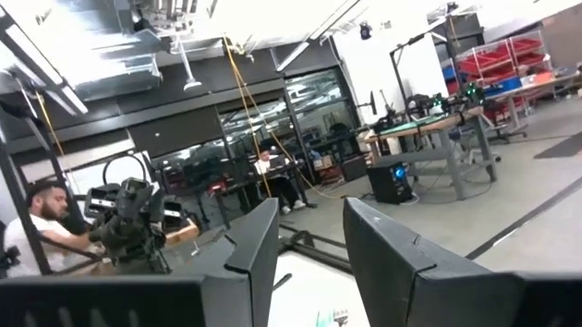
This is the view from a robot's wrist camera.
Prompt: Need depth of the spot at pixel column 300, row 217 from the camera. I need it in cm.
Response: 464.5 centimeters.

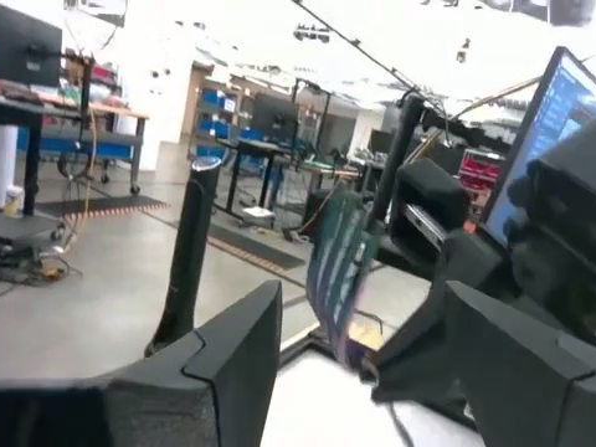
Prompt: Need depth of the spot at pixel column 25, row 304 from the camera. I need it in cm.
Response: 221.7 centimeters.

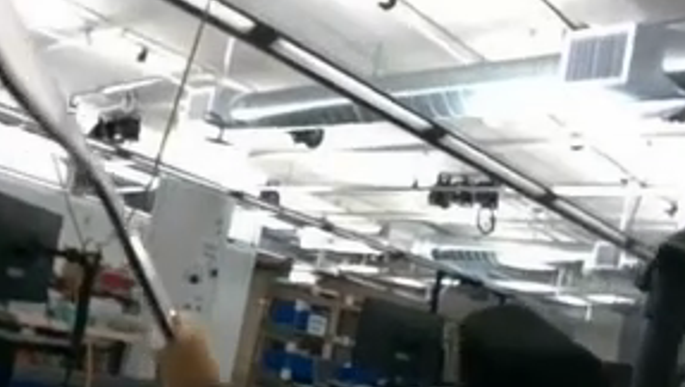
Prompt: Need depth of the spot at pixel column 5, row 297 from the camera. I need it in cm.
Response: 297.0 centimeters.

